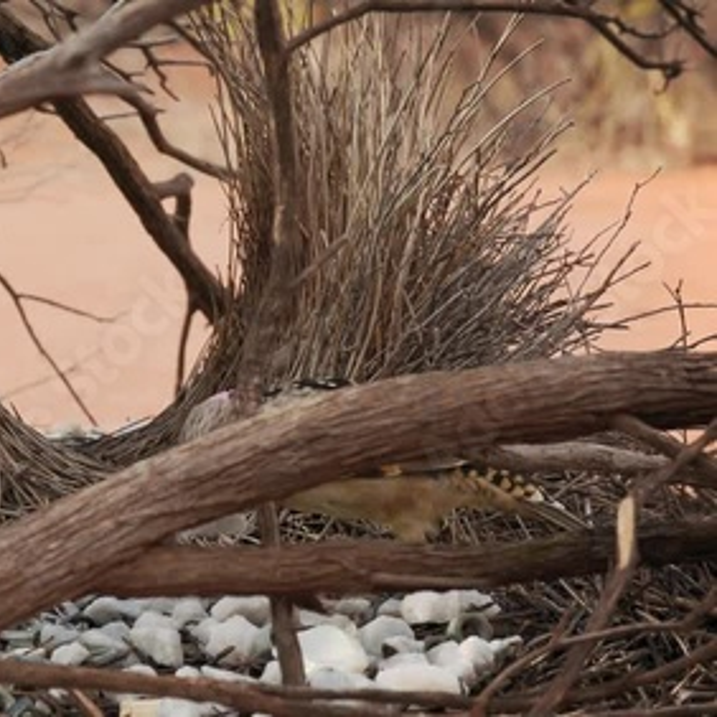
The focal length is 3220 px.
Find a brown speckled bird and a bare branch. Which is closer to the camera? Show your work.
Brown speckled bird: at (390, 486), depth: about 182.2 cm
Bare branch: at (26, 321), depth: about 251.0 cm
Compare the depths: 182.2 < 251.0
Answer: brown speckled bird
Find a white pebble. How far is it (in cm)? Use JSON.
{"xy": [418, 680], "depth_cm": 188.3}
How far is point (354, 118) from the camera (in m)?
2.239
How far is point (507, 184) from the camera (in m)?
2.232
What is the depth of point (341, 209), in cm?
223.4
